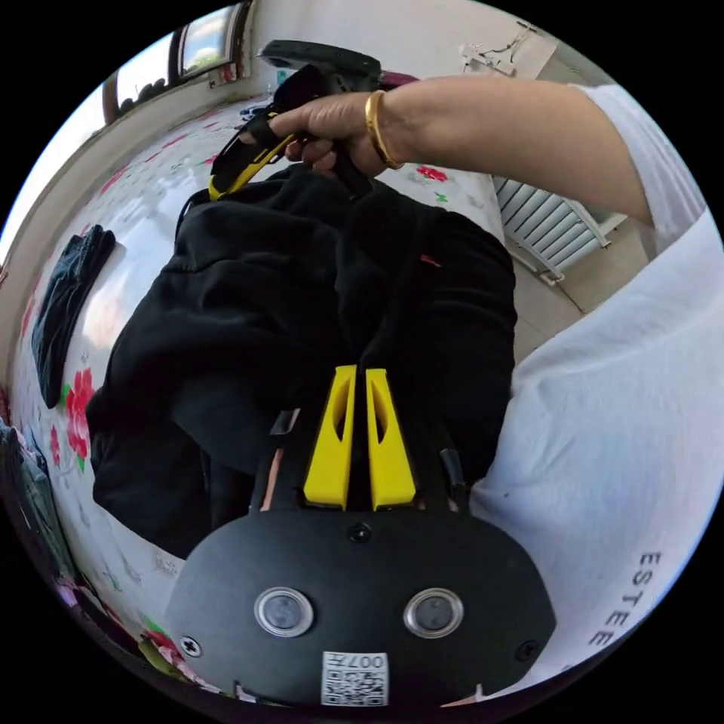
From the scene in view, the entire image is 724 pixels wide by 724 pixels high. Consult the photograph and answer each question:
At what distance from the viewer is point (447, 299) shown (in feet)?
0.728

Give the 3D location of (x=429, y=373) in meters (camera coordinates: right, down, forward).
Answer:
(0.064, 0.005, 0.204)

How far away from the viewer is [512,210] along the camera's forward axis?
3.924 feet

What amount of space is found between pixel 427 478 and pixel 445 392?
0.493 feet

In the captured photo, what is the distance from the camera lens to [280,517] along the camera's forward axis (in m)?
0.047

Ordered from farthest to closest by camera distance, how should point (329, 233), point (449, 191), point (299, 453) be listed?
1. point (449, 191)
2. point (329, 233)
3. point (299, 453)

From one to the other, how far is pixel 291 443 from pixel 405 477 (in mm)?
44

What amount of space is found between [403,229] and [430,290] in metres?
0.088

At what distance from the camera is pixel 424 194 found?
1.058ft

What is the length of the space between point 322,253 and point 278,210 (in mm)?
91

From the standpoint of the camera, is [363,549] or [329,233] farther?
[329,233]

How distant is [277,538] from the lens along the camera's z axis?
0.139 ft

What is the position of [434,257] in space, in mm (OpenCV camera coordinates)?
(90, -142, 243)

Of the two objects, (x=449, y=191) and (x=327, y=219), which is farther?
(x=449, y=191)

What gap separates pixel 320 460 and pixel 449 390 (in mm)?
169

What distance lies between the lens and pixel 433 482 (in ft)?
0.211

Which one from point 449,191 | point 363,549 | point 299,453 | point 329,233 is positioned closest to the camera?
point 363,549

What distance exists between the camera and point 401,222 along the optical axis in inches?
9.05

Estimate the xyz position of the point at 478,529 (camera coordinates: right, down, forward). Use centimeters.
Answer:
(3.3, 4.6, 4.5)

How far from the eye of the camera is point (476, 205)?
34.8 centimetres

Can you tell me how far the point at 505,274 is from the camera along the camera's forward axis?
0.931 feet

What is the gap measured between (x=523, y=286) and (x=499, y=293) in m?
1.897

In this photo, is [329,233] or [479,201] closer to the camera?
[329,233]
